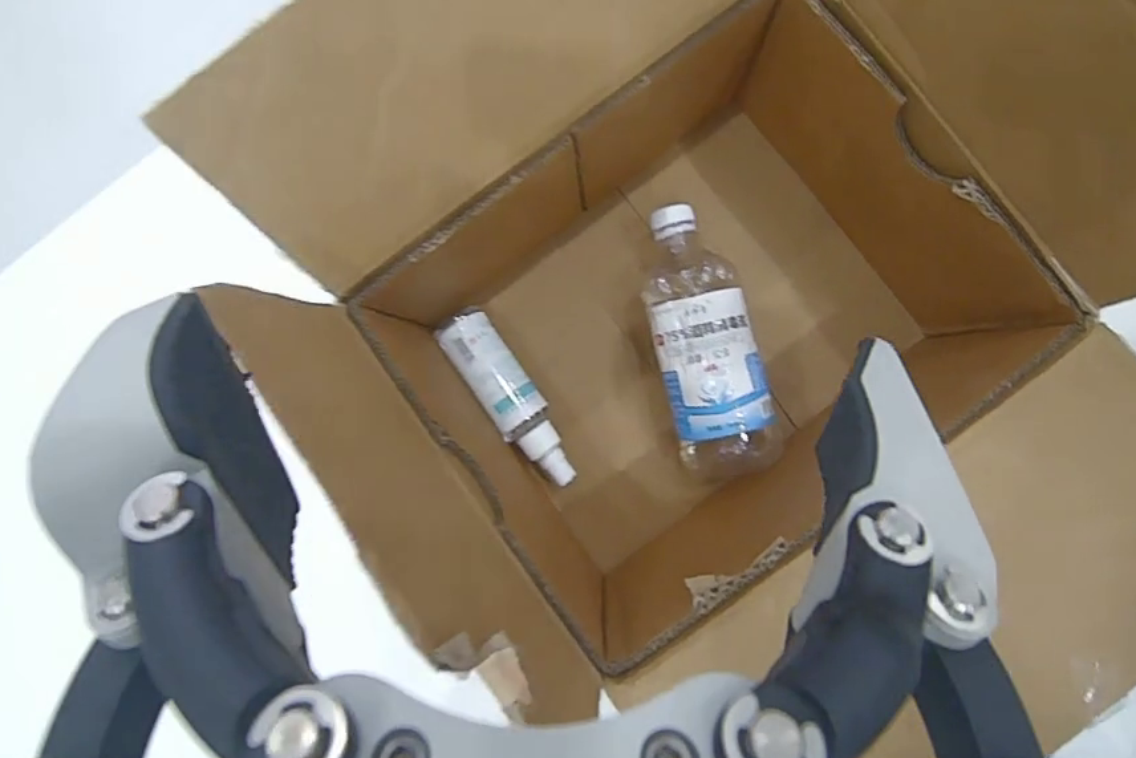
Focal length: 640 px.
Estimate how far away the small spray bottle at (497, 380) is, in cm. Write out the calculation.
True size ≈ 13.7 cm
Endpoints: (455, 319), (569, 484)
Apparent size = √((569 - 455)² + (484 - 319)²) = 201 px
Distance from the camera = focal length · true size / apparent size = 640 · 13.7 / 201 = 43.6 cm
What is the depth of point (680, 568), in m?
0.36
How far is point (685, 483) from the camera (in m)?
0.45
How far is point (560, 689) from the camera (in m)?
0.26
